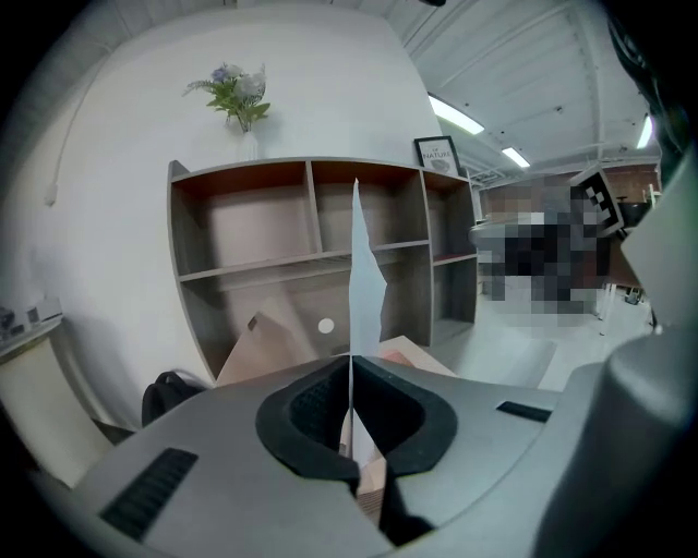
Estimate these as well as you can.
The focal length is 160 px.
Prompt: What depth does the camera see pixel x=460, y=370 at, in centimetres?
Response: 36.9 cm.

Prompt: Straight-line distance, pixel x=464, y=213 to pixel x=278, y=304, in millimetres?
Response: 719 mm.

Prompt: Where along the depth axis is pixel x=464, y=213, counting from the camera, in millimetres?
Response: 528 mm.

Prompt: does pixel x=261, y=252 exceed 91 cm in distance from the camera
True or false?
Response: False.

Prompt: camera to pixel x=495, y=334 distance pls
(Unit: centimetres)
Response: 47.4 cm.

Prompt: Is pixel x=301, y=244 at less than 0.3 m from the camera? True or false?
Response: False.

